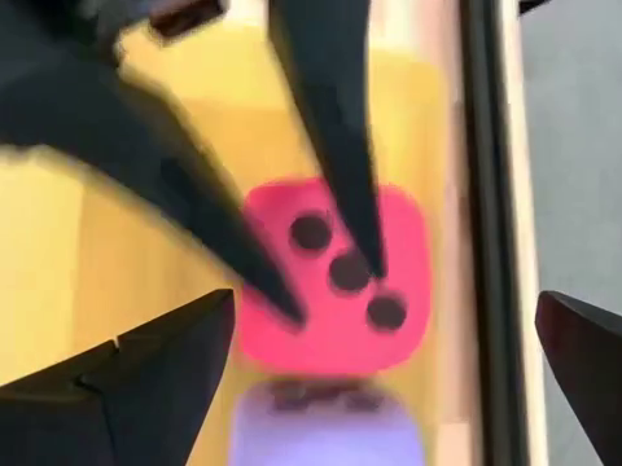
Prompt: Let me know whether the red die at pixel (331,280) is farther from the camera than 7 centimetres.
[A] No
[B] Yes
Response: B

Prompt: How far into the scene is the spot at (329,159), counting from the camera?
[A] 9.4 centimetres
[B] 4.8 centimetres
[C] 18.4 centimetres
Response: A

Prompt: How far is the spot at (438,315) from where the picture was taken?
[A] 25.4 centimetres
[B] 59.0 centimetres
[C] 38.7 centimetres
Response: A

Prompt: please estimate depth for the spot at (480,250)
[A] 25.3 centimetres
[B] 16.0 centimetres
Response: A

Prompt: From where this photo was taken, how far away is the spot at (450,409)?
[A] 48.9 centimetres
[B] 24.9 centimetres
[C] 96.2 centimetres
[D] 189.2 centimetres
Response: B

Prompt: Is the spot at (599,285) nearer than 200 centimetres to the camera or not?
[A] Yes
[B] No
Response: A

